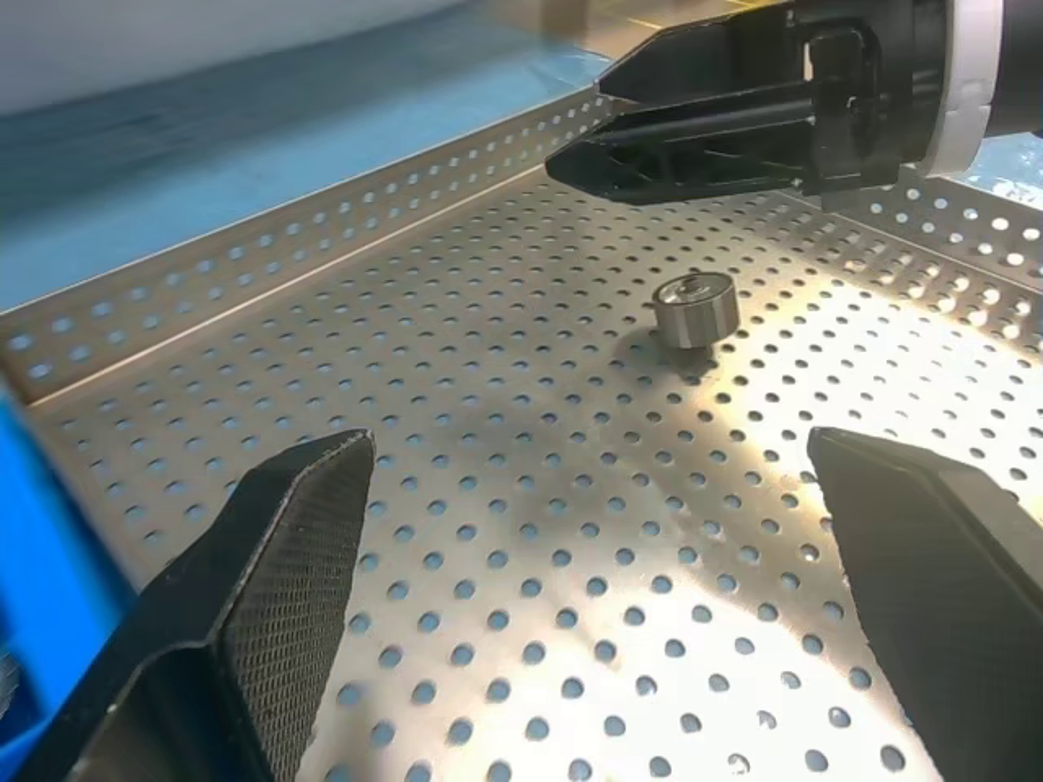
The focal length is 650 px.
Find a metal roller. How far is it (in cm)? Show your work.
Pixel: (696, 305)
Opposite edges: (657, 318), (736, 302)
Span in pixels = √((736 − 657)² + (318 − 302)²) = 81 px
Physical span ≈ 3.3 cm
Depth = focal length × physical span ÷ span in pixels = 650 × 3.3 ÷ 81 = 26.5 cm
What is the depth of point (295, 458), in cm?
8.5
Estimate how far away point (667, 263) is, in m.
0.351
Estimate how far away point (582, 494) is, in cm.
23.9
